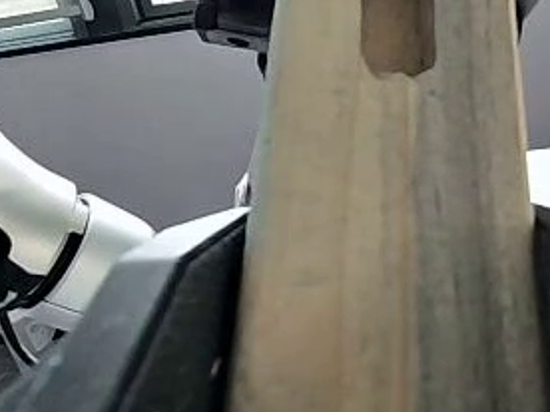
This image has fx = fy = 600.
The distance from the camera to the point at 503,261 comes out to 3.2 in.
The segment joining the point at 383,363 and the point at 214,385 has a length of 0.9 in.
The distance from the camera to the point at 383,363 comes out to 3.1 in.
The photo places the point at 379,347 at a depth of 3.1 in.
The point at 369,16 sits 4.1 in from the camera.
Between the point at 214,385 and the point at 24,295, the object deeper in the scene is the point at 24,295.
